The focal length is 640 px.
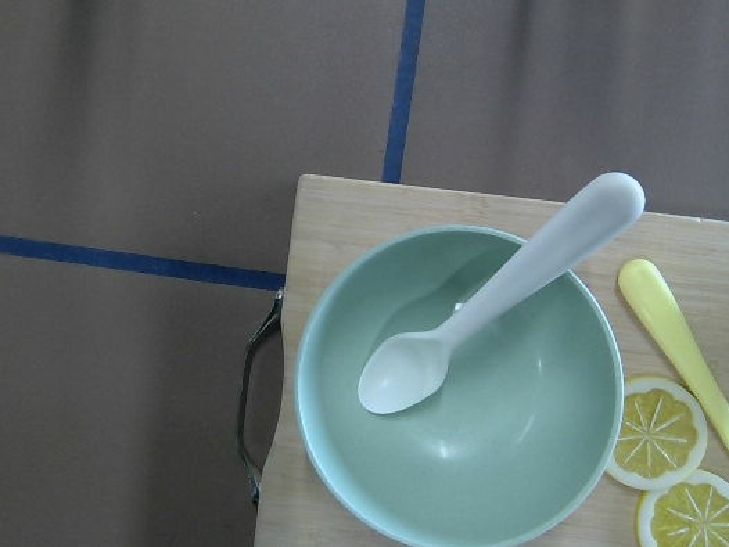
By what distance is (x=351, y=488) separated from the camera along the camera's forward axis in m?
0.277

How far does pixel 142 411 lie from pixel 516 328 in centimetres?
21.1

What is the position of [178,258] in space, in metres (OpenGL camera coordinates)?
(-0.104, 0.008, -0.360)

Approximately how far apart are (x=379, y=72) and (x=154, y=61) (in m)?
0.126

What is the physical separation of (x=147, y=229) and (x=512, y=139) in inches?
8.19

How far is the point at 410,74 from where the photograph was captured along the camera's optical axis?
35.2 centimetres

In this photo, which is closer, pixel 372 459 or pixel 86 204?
pixel 372 459

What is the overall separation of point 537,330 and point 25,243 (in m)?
0.283

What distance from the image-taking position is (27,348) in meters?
0.365

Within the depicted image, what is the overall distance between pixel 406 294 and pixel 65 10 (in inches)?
9.91

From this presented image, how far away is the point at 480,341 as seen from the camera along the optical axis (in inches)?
12.31

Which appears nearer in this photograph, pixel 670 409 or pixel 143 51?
pixel 670 409

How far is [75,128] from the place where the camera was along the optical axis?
36.3 cm

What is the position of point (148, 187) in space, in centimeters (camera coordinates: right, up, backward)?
(-12.0, 4.8, -36.1)

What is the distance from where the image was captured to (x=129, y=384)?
1.185 feet

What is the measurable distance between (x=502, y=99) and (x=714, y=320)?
0.535 ft

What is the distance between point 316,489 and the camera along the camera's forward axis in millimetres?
341

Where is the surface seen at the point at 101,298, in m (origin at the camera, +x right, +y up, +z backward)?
(-0.147, -0.014, -0.362)

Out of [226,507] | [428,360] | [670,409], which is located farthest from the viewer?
[226,507]

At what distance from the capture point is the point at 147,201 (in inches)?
14.20

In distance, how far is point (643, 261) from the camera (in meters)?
0.330

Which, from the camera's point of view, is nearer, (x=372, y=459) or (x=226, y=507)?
(x=372, y=459)

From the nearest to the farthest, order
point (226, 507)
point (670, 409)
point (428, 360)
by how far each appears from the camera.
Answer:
point (428, 360), point (670, 409), point (226, 507)
